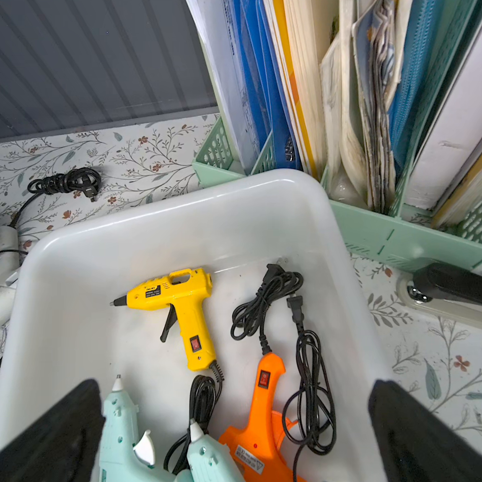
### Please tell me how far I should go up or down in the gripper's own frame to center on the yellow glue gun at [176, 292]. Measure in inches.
down: 4.9 inches

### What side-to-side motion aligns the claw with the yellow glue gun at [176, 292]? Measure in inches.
left: 3.2 inches

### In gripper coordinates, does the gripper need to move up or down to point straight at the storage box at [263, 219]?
down

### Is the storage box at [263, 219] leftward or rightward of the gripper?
right

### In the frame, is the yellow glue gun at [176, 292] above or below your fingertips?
above

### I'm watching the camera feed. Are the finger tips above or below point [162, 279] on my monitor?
below

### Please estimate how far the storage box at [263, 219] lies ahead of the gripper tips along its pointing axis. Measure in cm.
22.9 centimeters

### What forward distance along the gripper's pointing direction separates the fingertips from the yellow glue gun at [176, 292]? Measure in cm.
21.5 centimeters

